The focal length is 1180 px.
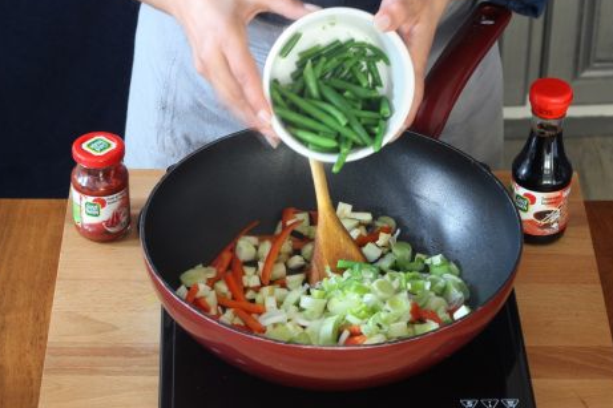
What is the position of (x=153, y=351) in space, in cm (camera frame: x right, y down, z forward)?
(-18, 18, 142)

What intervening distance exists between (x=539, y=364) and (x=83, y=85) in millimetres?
1454

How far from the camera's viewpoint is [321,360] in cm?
119

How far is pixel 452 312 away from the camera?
1377 mm

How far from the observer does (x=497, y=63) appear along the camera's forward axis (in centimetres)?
185

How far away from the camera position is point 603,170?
299 centimetres

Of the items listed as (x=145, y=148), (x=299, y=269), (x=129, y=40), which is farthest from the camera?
(x=129, y=40)

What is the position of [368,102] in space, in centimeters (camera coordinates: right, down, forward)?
(7, -11, 134)

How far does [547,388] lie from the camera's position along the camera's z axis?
137 cm

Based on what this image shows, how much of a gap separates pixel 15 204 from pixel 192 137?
0.29 m

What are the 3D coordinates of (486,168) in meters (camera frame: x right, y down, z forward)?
(0.22, -0.04, 1.45)

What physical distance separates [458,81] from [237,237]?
343 mm

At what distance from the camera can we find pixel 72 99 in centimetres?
257

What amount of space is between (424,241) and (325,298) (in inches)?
8.0

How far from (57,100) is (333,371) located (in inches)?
59.8

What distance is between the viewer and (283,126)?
1.28 meters

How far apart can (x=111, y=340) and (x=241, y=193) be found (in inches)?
9.9

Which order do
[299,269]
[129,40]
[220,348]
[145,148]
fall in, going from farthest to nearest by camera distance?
[129,40]
[145,148]
[299,269]
[220,348]

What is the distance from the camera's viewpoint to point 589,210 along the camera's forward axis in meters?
1.77

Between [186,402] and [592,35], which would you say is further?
[592,35]

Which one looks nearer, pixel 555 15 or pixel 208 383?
pixel 208 383

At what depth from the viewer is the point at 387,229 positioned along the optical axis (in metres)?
1.53

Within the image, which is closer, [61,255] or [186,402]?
[186,402]
